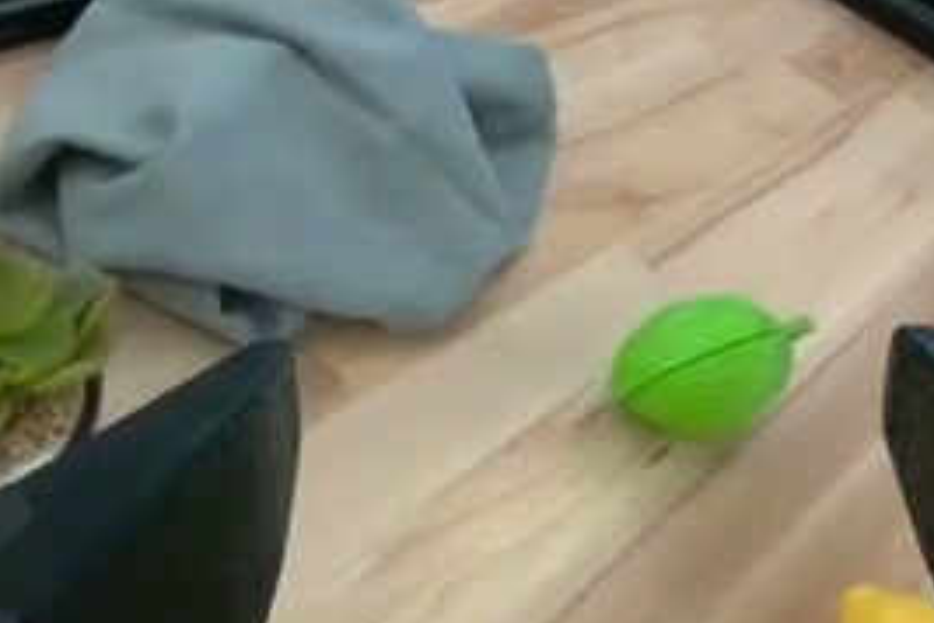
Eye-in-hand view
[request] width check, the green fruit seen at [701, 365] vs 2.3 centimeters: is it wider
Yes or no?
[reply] Yes
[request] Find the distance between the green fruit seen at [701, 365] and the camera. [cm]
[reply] It's about 39.9 centimeters away.
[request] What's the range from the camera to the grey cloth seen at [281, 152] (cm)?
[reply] Around 40.0 centimeters.
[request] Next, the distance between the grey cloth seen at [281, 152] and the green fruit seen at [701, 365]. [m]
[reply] My estimate is 0.166 meters.
